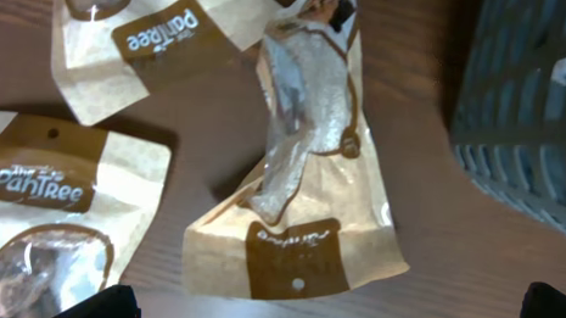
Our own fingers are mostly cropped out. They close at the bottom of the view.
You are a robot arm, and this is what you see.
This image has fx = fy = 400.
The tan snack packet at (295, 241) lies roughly 18.9 centimetres from the fingertips.
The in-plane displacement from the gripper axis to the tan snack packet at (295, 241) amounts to 1.0 centimetres to the left and 9.9 centimetres down.
